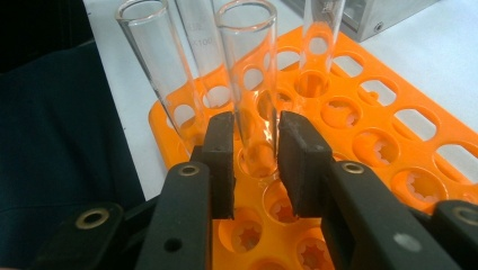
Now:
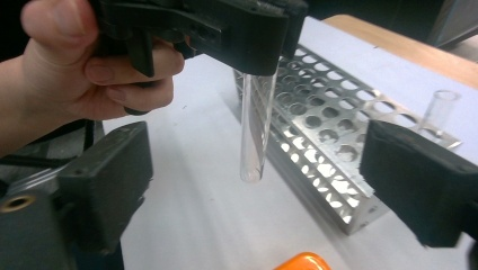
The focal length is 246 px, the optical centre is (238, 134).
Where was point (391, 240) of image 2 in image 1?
[409, 41]
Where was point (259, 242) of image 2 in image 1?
hidden
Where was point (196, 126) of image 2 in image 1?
out of view
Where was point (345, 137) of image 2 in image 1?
out of view
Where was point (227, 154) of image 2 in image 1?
out of view
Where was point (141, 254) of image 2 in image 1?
[128, 80]
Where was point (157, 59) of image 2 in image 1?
out of view
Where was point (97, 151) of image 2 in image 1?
on the gripper
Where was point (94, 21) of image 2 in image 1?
out of view
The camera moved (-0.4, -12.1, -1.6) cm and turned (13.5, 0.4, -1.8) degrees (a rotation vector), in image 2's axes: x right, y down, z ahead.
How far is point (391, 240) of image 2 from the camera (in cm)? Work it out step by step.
Same point in image 1: (409, 41)
Lens distortion: small
Corrected for the turn = (409, 41) rotated by (-13.5, -0.4, 1.8) degrees = (399, 108)
Disparity in y = 108 - 240 = -132 px
Pixels from centre = 108 - 134 = -26 px
Depth = (focal length * move down - pixels from centre * move ahead) / disparity = (246 * (-12.1) - (-26) * (-1.6)) / (-132) = (-2976.6 - 41.6) / (-132) = -3018.2 / (-132) = 22.9 cm
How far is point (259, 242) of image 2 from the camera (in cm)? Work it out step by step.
Same point in image 1: hidden, so can't triangulate
Estimated depth: about 23.8 cm
